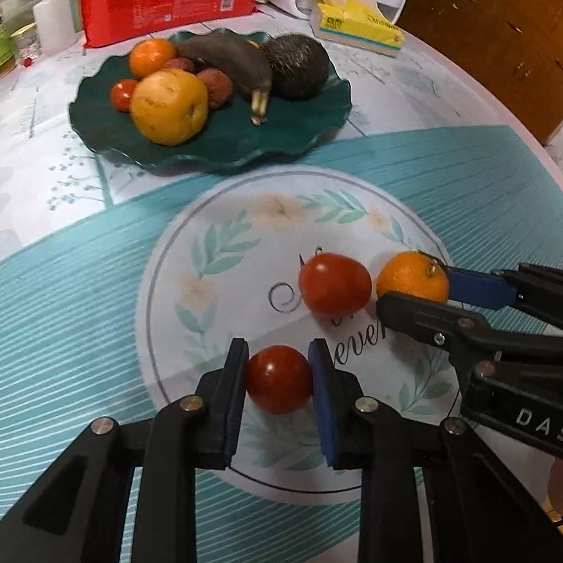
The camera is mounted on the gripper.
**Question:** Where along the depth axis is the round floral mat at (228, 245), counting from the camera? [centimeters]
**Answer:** 16.3 cm

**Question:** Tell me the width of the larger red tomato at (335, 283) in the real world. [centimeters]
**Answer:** 3.7 cm

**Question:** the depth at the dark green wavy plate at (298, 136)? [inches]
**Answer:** 7.5 in

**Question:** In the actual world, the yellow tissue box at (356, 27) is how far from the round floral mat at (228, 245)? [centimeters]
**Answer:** 40.2 cm

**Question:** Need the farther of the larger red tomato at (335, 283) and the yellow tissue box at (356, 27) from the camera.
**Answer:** the yellow tissue box

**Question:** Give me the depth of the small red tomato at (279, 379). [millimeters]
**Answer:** 106 mm

